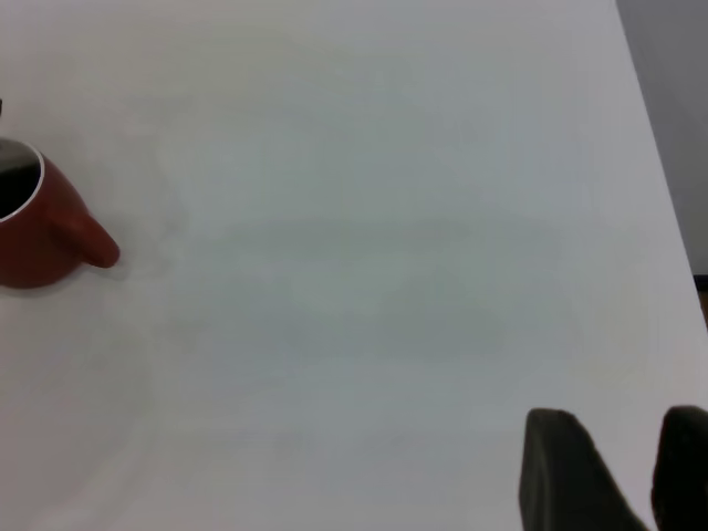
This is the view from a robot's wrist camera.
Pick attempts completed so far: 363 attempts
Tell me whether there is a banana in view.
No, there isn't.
Camera distance of the cup @ (39,238)? [inches]
18.6
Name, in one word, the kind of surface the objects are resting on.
Table
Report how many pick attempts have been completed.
So far, 363 pick attempts have been completed.
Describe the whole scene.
A mostly bare, whitish surface fills the view, with a red mug with a pale rim partly cut off at the left edge. Two dark gripper fingers poke in at the bottom right. Beyond the surface's right edge is a grey area.
